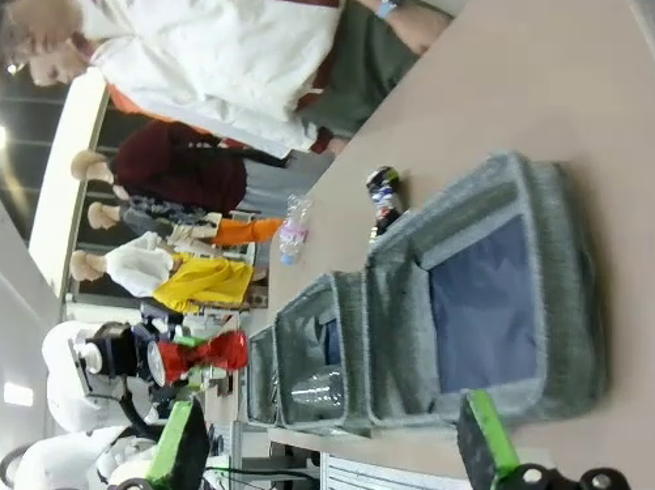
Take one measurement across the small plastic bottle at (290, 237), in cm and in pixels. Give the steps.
Real size ~ 17.0 cm
Opposite edges: (283, 263), (303, 197)
Size in pixels = sqrt((303 - 283)**2 + (263 - 197)**2) = 69 px
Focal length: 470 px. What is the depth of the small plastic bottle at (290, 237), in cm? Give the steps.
Distance = focal length * real size / size in pixels = 470 * 17.0 / 69 = 115.8 cm
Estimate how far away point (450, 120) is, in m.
0.585
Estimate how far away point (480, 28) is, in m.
0.524
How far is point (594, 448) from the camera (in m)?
0.336
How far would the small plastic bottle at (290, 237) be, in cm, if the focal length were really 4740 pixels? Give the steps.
Distance = focal length * real size / size in pixels = 4740 * 17.0 / 69 = 1167.8 cm
